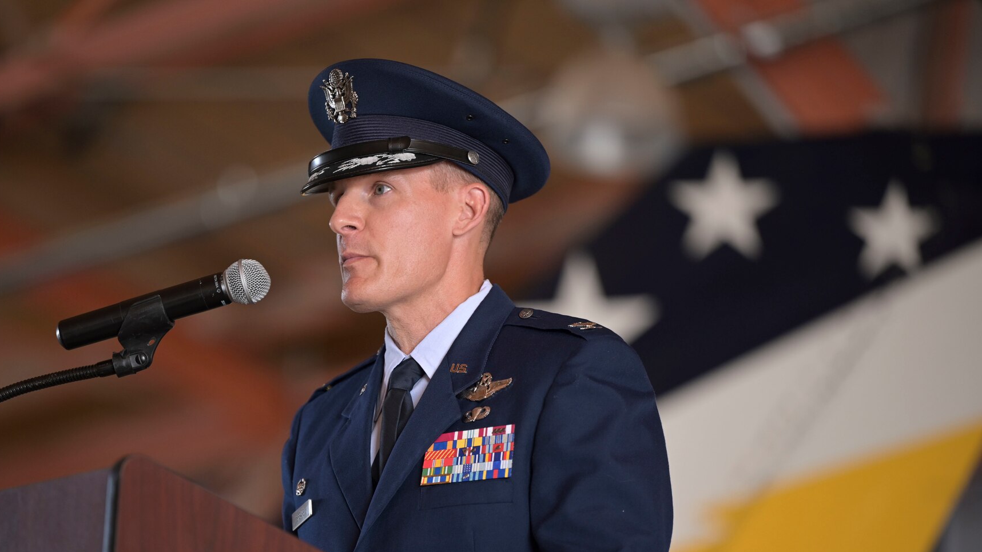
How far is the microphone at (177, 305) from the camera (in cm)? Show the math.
Edge pixels: (56, 329), (268, 275)
True span across the view ≈ 24.5 cm
Span in pixels = sqrt((268 - 56)^2 + (329 - 275)^2) = 219 px
Focal length ≈ 4520 px
Depth = focal length * true span / span in pixels = 4520 * 24.5 / 219 = 505.7 cm
